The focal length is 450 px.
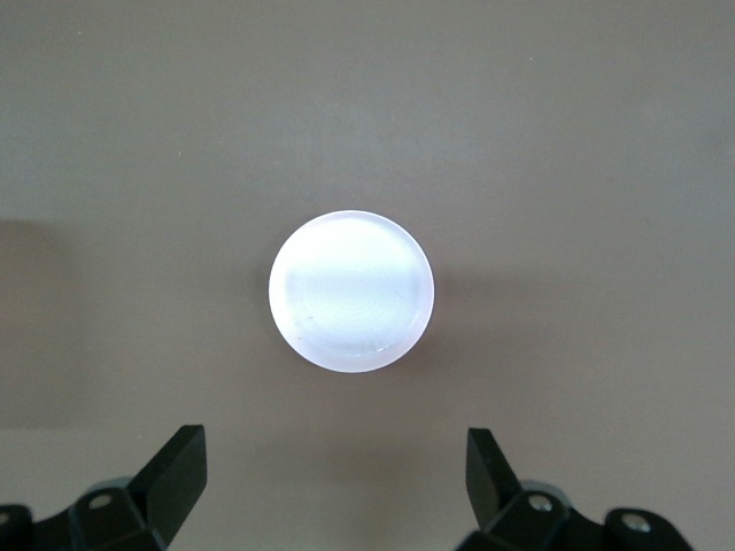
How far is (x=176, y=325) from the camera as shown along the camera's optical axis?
1.729ft

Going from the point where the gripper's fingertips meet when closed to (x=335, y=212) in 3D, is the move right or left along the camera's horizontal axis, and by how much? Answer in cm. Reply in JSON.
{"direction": "left", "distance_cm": 2.7}

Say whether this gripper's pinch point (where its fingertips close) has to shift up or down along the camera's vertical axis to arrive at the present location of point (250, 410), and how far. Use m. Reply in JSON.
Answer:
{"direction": "down", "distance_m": 0.103}

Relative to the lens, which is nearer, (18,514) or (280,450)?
(18,514)

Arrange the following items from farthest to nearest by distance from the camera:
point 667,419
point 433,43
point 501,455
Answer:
1. point 667,419
2. point 433,43
3. point 501,455

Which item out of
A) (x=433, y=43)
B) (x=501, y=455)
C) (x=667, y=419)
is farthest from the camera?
(x=667, y=419)

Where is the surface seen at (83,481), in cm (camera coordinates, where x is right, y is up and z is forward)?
(-36.5, -26.0, 55.9)

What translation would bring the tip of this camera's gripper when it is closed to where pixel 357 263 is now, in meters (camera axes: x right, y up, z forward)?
(-0.003, 0.076, 0.343)

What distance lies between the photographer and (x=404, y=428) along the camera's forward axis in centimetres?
54.2

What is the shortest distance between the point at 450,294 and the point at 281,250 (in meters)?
0.198

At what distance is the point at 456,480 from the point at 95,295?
49.1 centimetres

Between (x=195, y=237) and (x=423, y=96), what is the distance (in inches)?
11.82

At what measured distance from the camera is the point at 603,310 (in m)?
0.517

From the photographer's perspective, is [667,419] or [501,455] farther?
[667,419]

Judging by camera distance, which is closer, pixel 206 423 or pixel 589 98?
pixel 589 98

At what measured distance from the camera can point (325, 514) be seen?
561 millimetres

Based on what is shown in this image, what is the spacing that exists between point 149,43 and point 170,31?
26mm

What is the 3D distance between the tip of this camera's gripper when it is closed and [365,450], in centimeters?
41.3

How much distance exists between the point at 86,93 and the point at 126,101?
0.045m

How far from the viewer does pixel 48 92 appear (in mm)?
488

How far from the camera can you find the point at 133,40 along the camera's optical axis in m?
0.479

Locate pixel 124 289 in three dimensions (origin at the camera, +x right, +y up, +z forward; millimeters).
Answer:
(-290, -15, 521)

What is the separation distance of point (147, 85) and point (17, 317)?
1.040 feet

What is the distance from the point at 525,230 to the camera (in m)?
0.504

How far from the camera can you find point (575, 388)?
53.2cm

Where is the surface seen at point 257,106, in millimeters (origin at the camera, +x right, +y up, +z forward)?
(-124, 189, 487)

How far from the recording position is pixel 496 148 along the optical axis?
491 millimetres
